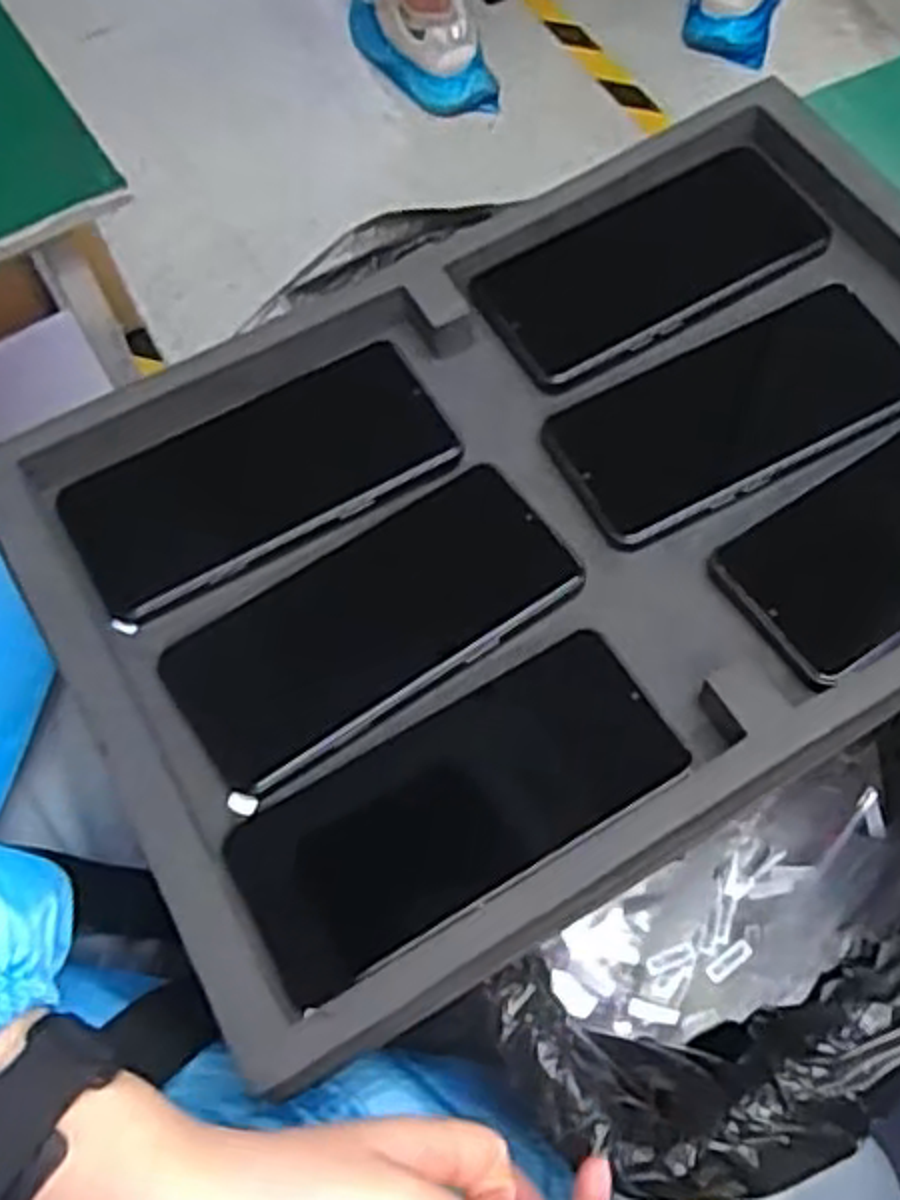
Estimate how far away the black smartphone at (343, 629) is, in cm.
45.8
